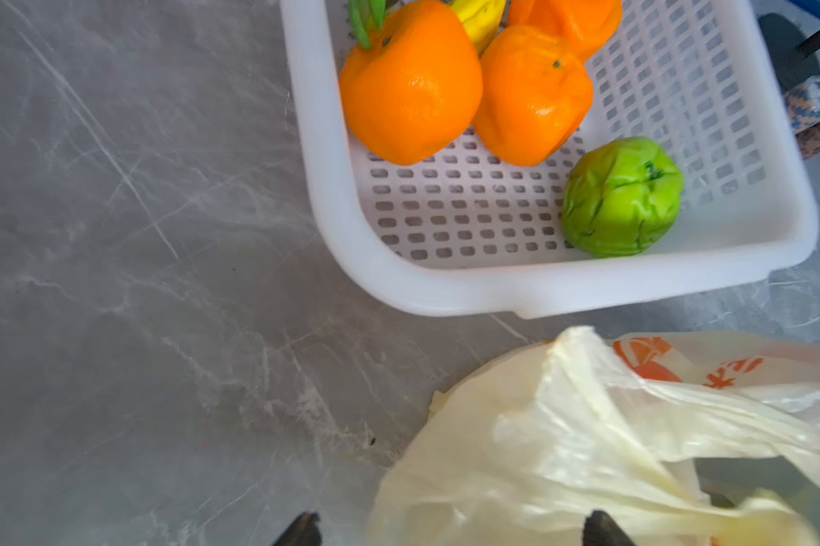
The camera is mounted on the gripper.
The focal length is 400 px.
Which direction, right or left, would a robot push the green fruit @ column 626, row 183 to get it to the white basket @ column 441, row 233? left
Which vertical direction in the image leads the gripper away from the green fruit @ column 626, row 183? down
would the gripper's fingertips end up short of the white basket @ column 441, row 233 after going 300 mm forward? No
